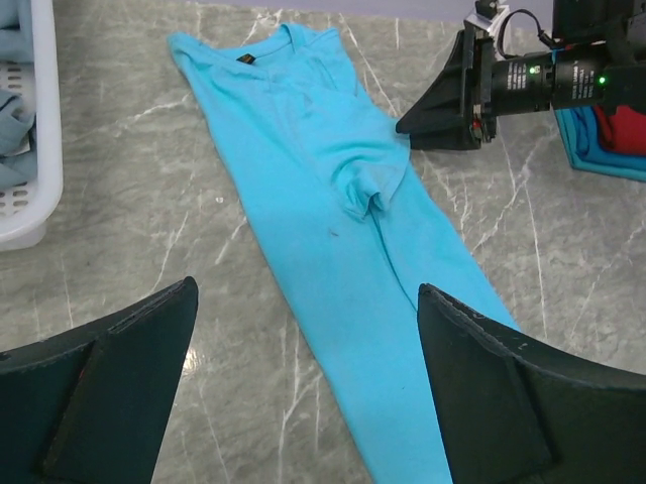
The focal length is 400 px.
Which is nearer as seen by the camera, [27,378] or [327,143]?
[27,378]

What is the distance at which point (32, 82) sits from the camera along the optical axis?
359mm

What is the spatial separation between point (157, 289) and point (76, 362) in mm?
280

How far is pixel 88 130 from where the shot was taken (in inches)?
14.83

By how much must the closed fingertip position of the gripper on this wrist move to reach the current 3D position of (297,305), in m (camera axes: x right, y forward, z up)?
(-0.017, 0.217, -0.038)

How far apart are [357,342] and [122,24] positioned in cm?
42.7

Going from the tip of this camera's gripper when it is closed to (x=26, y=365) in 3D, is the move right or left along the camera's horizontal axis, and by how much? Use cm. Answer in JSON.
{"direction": "left", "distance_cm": 4.7}

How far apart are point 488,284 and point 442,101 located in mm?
206

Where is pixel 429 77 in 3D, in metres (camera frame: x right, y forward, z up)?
(0.150, 0.548, 0.234)

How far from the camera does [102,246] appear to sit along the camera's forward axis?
0.341 meters

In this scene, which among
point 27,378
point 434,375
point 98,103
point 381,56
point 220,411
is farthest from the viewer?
point 381,56

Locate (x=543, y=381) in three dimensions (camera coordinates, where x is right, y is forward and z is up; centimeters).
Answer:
(3.7, 6.5, -2.3)

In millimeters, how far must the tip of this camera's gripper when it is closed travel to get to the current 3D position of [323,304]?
227

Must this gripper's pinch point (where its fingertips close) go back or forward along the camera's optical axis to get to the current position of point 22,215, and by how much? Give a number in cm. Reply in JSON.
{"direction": "forward", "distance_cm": 8.4}

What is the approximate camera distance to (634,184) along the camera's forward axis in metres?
0.593

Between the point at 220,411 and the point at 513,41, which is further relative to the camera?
the point at 513,41

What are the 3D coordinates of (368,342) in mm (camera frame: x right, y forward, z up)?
(45, 373, -92)

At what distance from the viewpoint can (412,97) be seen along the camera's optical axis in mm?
523

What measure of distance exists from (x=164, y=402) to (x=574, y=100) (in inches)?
17.06

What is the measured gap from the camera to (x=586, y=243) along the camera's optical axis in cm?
51.4

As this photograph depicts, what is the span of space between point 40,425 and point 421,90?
1.822ft

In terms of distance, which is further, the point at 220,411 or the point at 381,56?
the point at 381,56

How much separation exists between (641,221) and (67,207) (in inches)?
28.39

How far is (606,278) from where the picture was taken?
500mm

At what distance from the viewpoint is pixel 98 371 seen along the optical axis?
0.085 m

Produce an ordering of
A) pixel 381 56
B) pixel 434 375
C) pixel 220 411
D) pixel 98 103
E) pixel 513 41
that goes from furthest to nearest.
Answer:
pixel 513 41 → pixel 381 56 → pixel 98 103 → pixel 220 411 → pixel 434 375

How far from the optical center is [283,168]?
0.414 m
